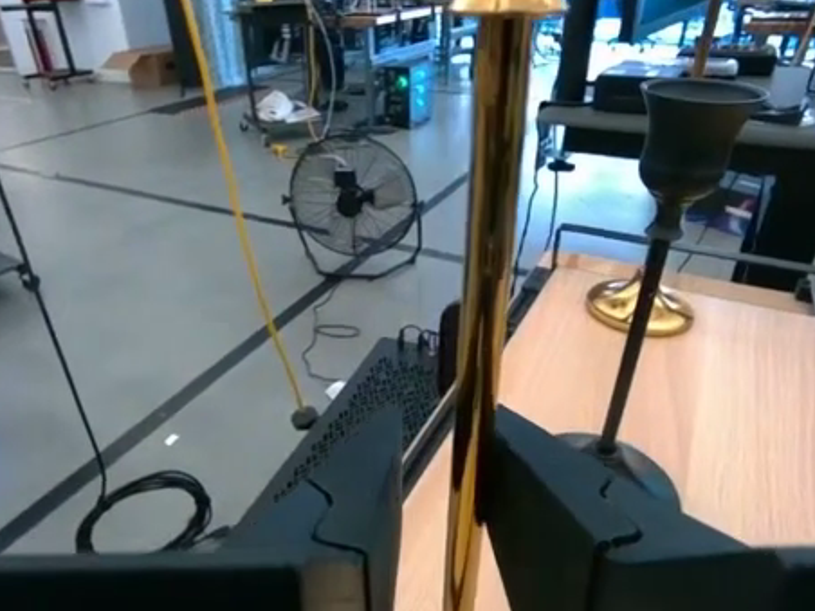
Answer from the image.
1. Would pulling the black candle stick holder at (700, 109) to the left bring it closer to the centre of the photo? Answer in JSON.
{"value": "yes"}
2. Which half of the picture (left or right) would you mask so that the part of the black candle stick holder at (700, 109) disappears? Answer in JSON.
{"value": "right"}
